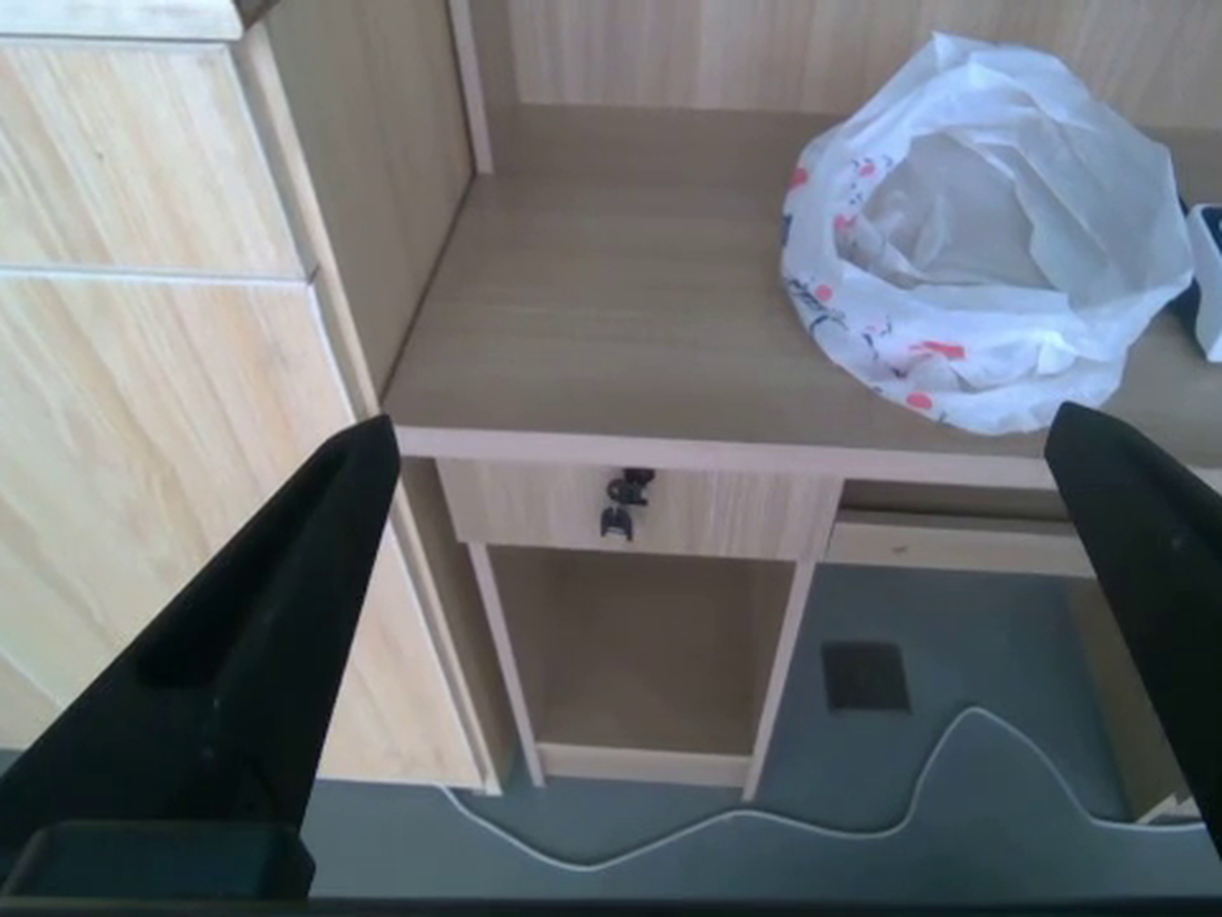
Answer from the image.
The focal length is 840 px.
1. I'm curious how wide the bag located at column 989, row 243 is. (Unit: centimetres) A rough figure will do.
~26 cm
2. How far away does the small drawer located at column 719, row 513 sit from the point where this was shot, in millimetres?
~618 mm
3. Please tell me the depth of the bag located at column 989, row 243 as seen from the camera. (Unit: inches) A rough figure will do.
~27 in
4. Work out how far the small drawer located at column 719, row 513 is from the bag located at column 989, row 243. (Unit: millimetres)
~321 mm
